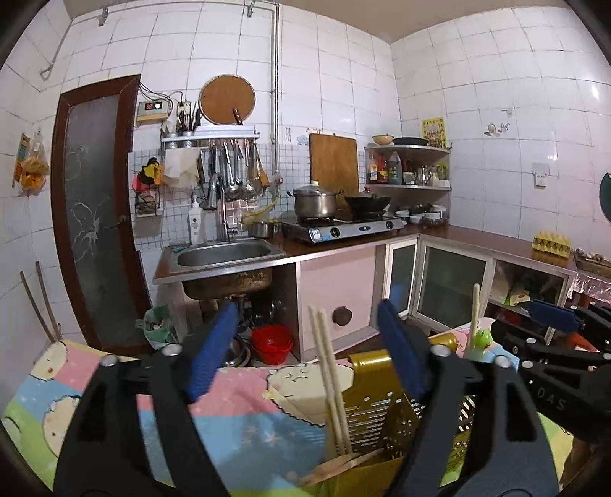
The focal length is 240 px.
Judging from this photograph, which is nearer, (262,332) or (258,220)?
(262,332)

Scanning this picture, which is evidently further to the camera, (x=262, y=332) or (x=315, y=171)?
(x=315, y=171)

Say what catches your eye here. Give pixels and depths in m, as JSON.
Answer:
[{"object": "red bucket", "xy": [271, 342], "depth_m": 1.192}, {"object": "yellow slotted utensil basket", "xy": [374, 386], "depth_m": 0.169}, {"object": "steel sink", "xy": [225, 254], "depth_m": 1.083}, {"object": "gas stove", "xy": [344, 229], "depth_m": 1.228}]

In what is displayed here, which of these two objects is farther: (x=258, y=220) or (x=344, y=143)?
(x=344, y=143)

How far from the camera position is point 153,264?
4.036 feet

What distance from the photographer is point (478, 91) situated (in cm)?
119.9

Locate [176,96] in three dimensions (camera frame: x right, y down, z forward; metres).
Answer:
(-0.780, -0.890, 1.075)

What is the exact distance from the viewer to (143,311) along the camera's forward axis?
48.54 inches

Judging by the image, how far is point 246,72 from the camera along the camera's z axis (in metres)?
1.251

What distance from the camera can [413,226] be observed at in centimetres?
168.9

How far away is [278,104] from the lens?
1.403m

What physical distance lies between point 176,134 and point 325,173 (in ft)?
3.452

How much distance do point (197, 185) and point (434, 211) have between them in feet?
5.739

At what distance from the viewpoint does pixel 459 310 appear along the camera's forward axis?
1.218 meters

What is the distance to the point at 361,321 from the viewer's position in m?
1.433

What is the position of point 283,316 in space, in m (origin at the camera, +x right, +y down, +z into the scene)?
(-0.122, 0.401, 1.256)

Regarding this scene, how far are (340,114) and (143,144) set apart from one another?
1.445m

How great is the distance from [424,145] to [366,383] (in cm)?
193.4
